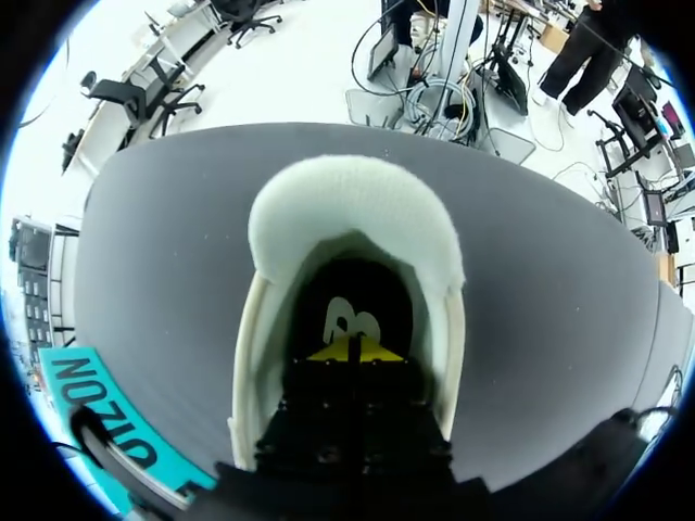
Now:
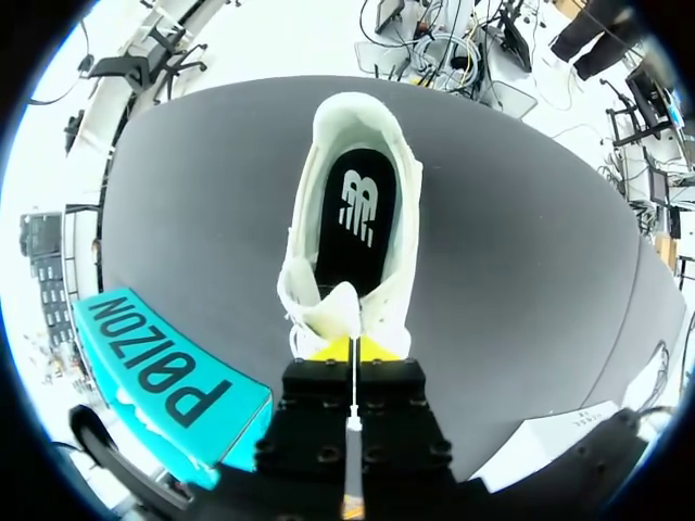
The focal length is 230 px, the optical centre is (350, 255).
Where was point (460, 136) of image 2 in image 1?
[485, 213]
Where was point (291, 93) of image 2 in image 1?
[252, 149]
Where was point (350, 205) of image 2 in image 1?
hidden
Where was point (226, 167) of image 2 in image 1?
[173, 246]
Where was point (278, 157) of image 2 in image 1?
[228, 244]
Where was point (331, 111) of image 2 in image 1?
moved
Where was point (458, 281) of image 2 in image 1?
[471, 414]
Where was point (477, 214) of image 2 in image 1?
[504, 328]
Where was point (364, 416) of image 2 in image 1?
on the gripper
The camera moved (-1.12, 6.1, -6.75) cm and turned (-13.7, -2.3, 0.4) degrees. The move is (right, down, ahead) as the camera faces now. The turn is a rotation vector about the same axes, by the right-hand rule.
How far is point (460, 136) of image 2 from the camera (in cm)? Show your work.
Match in image 1: (485, 213)
Lens distortion: too large to triangulate
Depth ≈ 19.8 cm
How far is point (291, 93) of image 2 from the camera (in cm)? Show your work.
Match in image 1: (252, 149)
Lens distortion: too large to triangulate
Depth ≈ 22.2 cm
